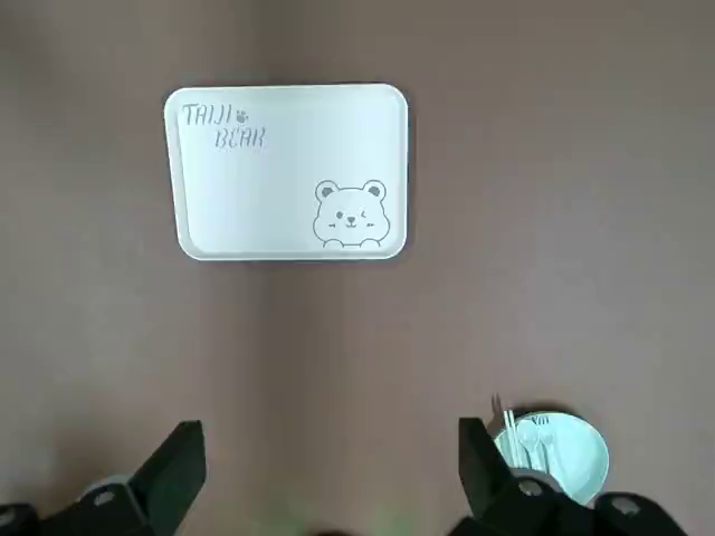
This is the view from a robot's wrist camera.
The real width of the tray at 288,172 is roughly 31.0 cm.
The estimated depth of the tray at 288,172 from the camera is 56.5 cm.
